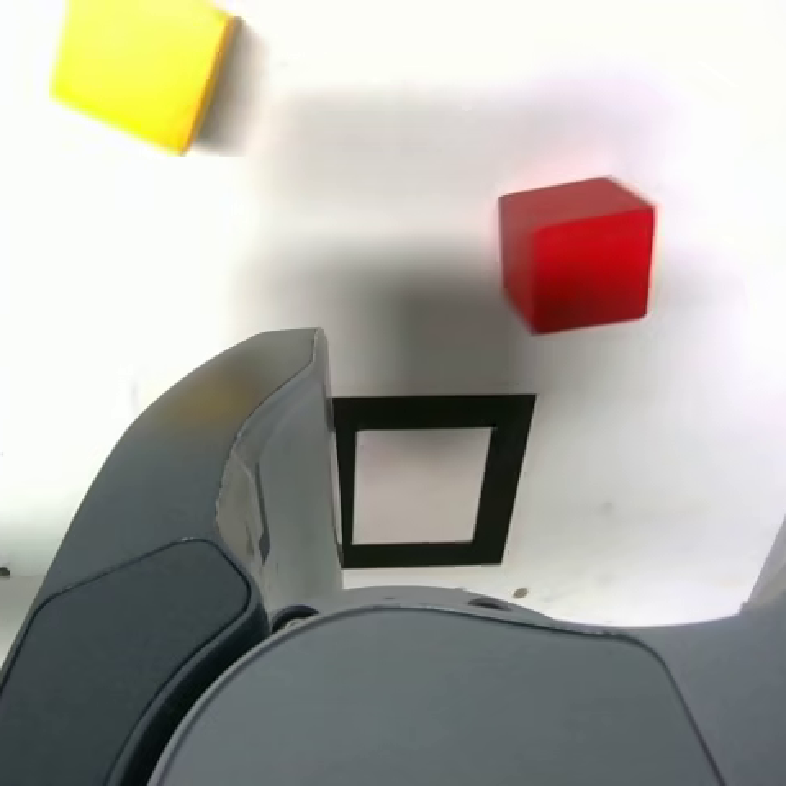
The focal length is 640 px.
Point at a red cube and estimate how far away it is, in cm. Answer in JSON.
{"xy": [577, 238], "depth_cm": 20.5}
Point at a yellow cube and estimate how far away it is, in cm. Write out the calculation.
Position in the image: (136, 66)
Endpoints: (65, 34), (213, 84)
Apparent size = √((213 - 65)² + (84 - 34)²) = 156 px
Actual size ≈ 4.1 cm
Distance = focal length × actual size / apparent size = 640 × 4.1 / 156 = 16.8 cm
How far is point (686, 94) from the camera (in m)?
0.220
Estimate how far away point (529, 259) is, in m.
0.213
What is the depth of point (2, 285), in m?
0.249
